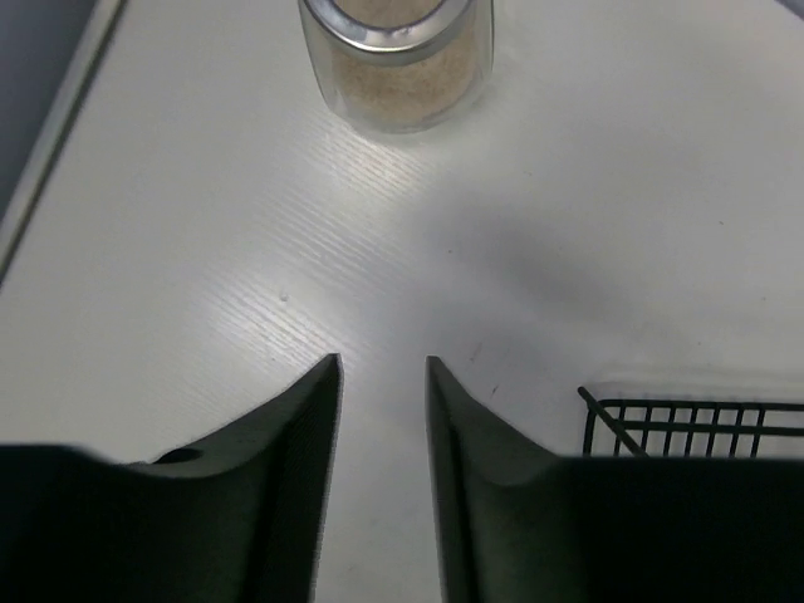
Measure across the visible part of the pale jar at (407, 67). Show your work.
Real span ≈ 9.7 cm
Edges: (313, 67), (491, 67)
Span in pixels = 491 − 313 = 178 px
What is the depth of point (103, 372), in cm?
31.5
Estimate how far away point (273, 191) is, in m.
0.285
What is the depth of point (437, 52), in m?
0.190
